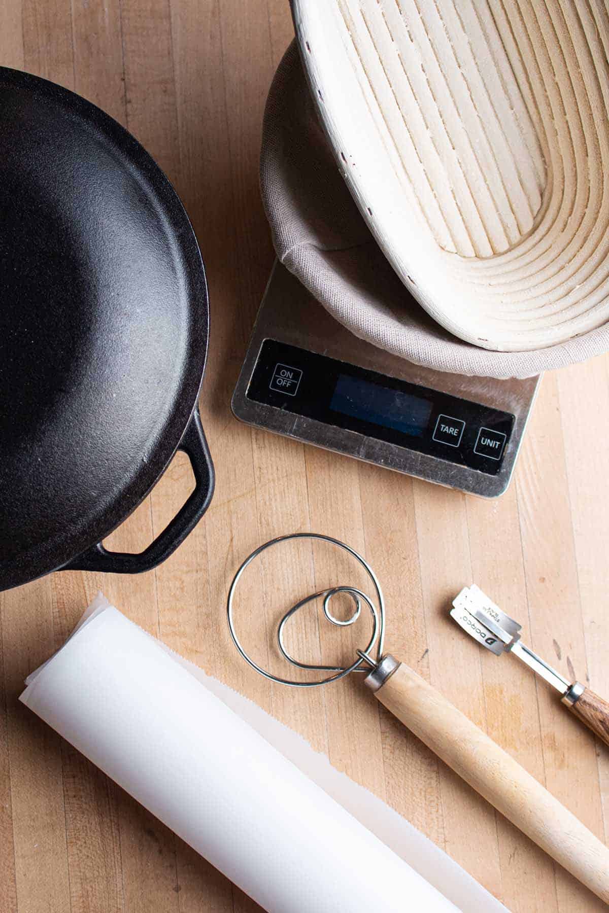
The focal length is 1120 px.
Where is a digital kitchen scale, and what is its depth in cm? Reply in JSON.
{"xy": [377, 397], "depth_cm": 58.9}
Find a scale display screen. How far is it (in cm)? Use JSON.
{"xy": [380, 406], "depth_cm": 58.9}
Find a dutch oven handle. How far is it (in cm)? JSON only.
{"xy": [173, 528], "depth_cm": 51.5}
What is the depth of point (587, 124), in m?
0.55
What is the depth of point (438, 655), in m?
0.59
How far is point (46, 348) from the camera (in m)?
0.45
